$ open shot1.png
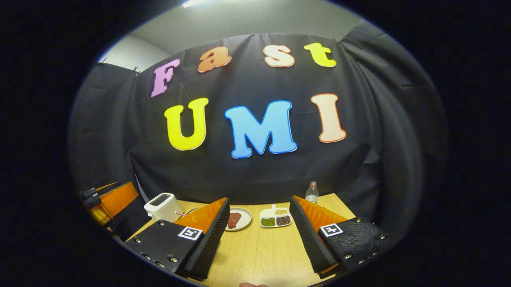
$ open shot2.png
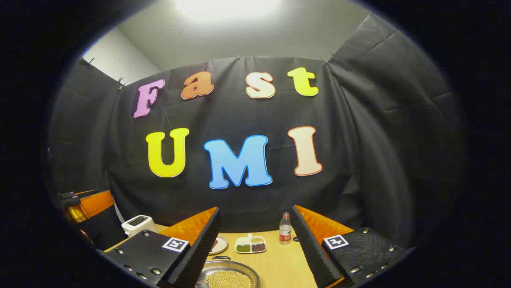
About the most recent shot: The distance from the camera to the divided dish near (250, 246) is 52.1 centimetres.
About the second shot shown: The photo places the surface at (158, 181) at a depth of 66.8 centimetres.
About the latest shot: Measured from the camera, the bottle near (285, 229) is 52.9 centimetres away.
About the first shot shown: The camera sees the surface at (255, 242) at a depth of 39.2 centimetres.
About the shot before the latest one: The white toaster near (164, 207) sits 45.0 centimetres from the camera.
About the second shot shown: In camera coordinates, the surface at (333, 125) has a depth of 76.8 centimetres.
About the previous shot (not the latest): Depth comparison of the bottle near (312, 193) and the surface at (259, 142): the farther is the surface at (259, 142).
